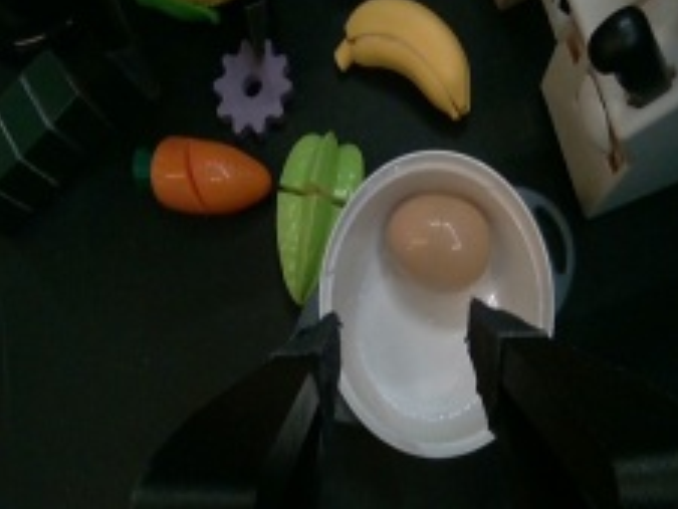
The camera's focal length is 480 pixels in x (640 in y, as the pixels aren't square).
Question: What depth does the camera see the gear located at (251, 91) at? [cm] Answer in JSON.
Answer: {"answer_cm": 30.3}

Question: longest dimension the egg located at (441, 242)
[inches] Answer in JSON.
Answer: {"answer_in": 2.2}

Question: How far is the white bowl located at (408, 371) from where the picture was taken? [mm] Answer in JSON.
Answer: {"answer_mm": 268}

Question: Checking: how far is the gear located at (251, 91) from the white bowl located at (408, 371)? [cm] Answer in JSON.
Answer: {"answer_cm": 16.6}

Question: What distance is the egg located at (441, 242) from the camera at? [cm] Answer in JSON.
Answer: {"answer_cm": 25.1}

